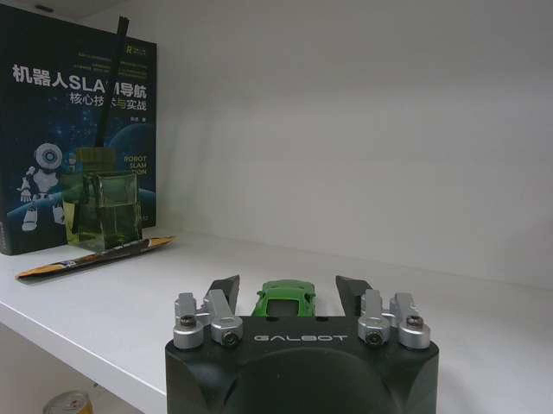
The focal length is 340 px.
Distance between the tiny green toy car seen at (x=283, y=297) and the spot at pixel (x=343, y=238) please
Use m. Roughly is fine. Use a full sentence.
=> The distance from the tiny green toy car seen at (x=283, y=297) to the spot at pixel (x=343, y=238) is 0.16 m.
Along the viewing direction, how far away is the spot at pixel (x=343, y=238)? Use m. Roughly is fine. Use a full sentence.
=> Along the camera's viewing axis, the spot at pixel (x=343, y=238) is 0.35 m out.
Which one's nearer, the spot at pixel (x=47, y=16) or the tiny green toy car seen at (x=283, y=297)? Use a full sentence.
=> Of the spot at pixel (x=47, y=16) and the tiny green toy car seen at (x=283, y=297), the lower depth value goes to the tiny green toy car seen at (x=283, y=297).
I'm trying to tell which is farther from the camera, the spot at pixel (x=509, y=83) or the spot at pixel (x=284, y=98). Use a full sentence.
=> Ranking the spot at pixel (x=509, y=83) and the spot at pixel (x=284, y=98) by depth, the farther comes out as the spot at pixel (x=284, y=98).
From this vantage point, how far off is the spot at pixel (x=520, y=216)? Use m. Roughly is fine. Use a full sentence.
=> Relative to the camera, the spot at pixel (x=520, y=216) sits at a depth of 0.27 m.
